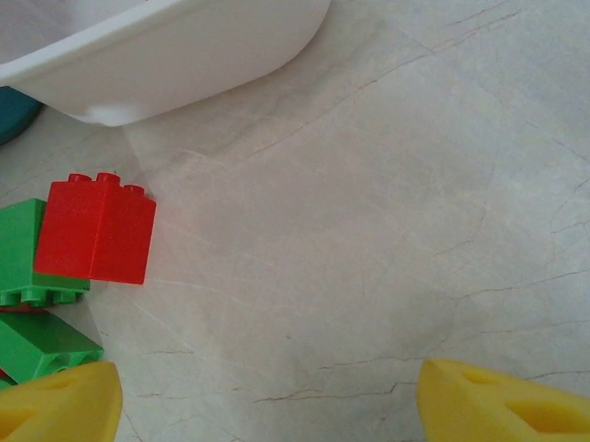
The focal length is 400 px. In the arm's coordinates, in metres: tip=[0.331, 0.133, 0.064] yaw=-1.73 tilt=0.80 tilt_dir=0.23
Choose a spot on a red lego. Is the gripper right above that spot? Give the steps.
Red lego: pixel (98, 223)
Spot straight below the gripper: (321, 367)
Gap right in the image ≈ -0.076 m
Gap up in the image ≈ 0.053 m
Image right, in the arm's axes = (cos(yaw), sin(yaw)) = (cos(-1.73), sin(-1.73)) = (-0.159, -0.987)
Image up, in the arm's axes = (-sin(yaw), cos(yaw)) = (0.987, -0.159)
Move = gap right · image right + gap up · image up = -0.076 · (-0.159, -0.987) + 0.053 · (0.987, -0.159) = (0.064, 0.067) m
Target = tip + move = (0.331, 0.133) + (0.064, 0.067) = (0.395, 0.200) m
Distance to move = √(0.064² + 0.067²) = 0.093 m
Lined up (within 0.02 m)? 0.093 ≥ 0.02, so no
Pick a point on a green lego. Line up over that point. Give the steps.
Green lego: pixel (8, 278)
Spot straight below the gripper: (321, 367)
Gap right in the image ≈ -0.123 m
Gap up in the image ≈ 0.034 m
Image right, in the arm's axes = (cos(yaw), sin(yaw)) = (cos(-1.73), sin(-1.73)) = (-0.159, -0.987)
Image up, in the arm's axes = (-sin(yaw), cos(yaw)) = (0.987, -0.159)
Move = gap right · image right + gap up · image up = -0.123 · (-0.159, -0.987) + 0.034 · (0.987, -0.159) = (0.053, 0.116) m
Target = tip + move = (0.331, 0.133) + (0.053, 0.116) = (0.384, 0.249) m
Distance to move = √(0.053² + 0.116²) = 0.128 m
Already lined up (within 0.02 m)? 0.128 ≥ 0.02, so no
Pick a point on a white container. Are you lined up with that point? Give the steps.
White container: pixel (111, 58)
Spot straight below the gripper: (321, 367)
Gap right in the image ≈ -0.053 m
Gap up in the image ≈ 0.101 m
Image right, in the arm's axes = (cos(yaw), sin(yaw)) = (cos(-1.73), sin(-1.73)) = (-0.159, -0.987)
Image up, in the arm's axes = (-sin(yaw), cos(yaw)) = (0.987, -0.159)
Move = gap right · image right + gap up · image up = -0.053 · (-0.159, -0.987) + 0.101 · (0.987, -0.159) = (0.108, 0.036) m
Target = tip + move = (0.331, 0.133) + (0.108, 0.036) = (0.439, 0.169) m
Distance to move = √(0.108² + 0.036²) = 0.114 m
Lined up (within 0.02 m)? 0.114 ≥ 0.02, so no
